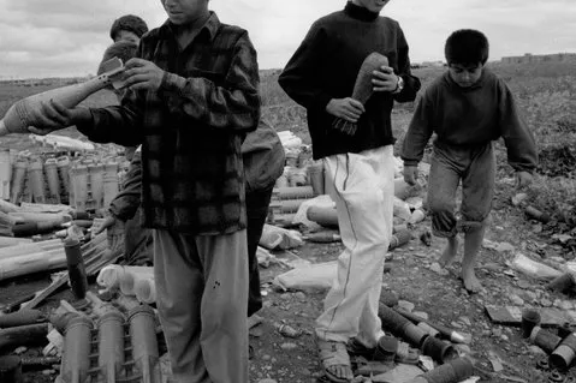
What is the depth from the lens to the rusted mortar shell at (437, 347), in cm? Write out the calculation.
Edges: (422, 340), (452, 357)
Actual size across the view ~ 20.8 cm
Size in the image = sqrt((452 - 422)**2 + (357 - 340)**2) = 34 px
Focal length ~ 580 px
Depth = focal length * actual size / size in the image = 580 * 20.8 / 34 = 354.8 cm
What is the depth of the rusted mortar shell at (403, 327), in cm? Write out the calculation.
Edges: (379, 312), (423, 342)
Actual size across the view ~ 33.9 cm
Size in the image = sqrt((423 - 379)**2 + (342 - 312)**2) = 53 px
Depth = focal length * actual size / size in the image = 580 * 33.9 / 53 = 371.0 cm
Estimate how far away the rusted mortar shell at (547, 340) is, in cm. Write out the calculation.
Edges: (531, 330), (557, 347)
Actual size across the view ~ 20.6 cm
Size in the image = sqrt((557 - 531)**2 + (347 - 330)**2) = 31 px
Depth = focal length * actual size / size in the image = 580 * 20.6 / 31 = 385.4 cm
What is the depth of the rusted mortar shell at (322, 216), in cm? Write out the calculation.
Edges: (306, 216), (337, 218)
Actual size across the view ~ 32.6 cm
Size in the image = sqrt((337 - 306)**2 + (218 - 216)**2) = 31 px
Depth = focal length * actual size / size in the image = 580 * 32.6 / 31 = 609.9 cm
